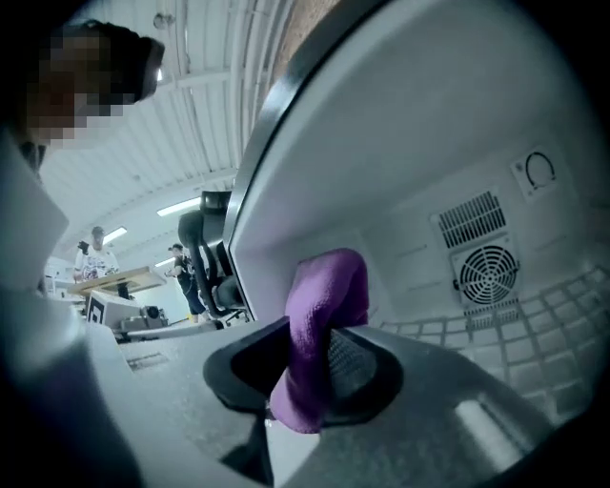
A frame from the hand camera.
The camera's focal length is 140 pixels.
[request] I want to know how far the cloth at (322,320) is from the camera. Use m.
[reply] It's roughly 0.089 m from the lens.
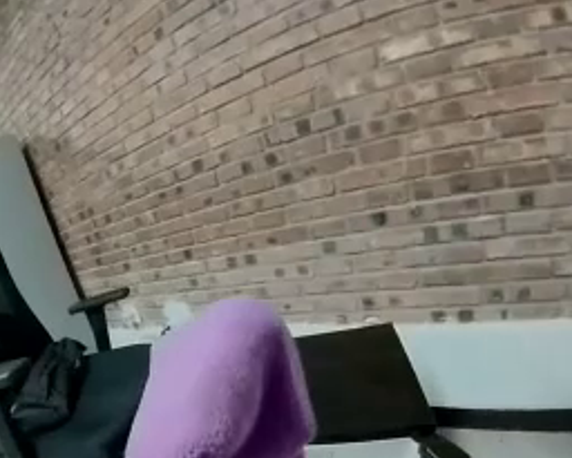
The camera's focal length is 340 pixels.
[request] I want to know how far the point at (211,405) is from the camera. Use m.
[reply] It's roughly 0.081 m from the lens.
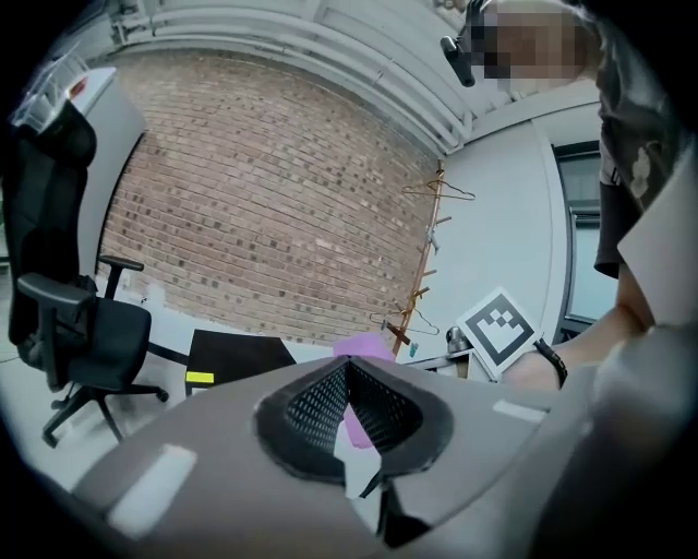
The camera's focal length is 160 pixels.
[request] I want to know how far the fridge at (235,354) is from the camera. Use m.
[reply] It's roughly 0.528 m from the lens.
